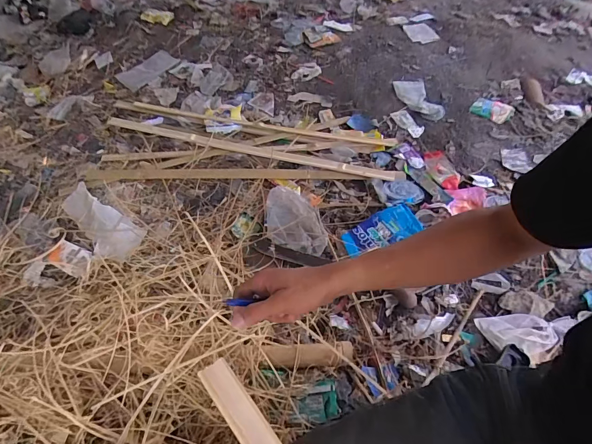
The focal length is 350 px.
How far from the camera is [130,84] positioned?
1309 mm

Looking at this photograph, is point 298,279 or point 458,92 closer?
point 298,279

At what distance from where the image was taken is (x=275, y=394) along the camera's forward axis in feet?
2.03

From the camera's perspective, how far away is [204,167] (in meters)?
1.04

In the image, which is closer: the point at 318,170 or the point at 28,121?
the point at 318,170

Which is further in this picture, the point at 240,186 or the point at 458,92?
the point at 458,92

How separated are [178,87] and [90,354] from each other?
39.52 inches

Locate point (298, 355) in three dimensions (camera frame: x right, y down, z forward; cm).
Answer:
(0.4, 25.1, 66.6)

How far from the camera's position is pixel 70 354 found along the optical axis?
601 mm

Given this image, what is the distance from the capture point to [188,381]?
0.59 meters

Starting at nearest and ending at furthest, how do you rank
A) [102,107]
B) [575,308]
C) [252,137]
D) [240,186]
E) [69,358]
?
[69,358] → [575,308] → [240,186] → [252,137] → [102,107]

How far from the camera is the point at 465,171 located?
40.07 inches

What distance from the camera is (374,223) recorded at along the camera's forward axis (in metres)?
0.88

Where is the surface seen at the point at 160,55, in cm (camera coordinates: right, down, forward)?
(-52.1, -64.4, 136.7)

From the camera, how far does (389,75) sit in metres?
1.28

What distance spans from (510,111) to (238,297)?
1.15 metres

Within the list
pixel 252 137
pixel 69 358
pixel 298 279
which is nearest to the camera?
pixel 298 279

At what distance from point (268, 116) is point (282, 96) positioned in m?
0.11

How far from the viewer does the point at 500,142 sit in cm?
108.4

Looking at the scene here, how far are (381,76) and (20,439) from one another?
134.2 cm

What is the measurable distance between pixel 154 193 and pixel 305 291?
702 mm

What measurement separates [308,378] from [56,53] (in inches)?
63.68

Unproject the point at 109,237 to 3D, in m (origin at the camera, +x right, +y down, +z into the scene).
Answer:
(-0.455, 0.037, 0.865)
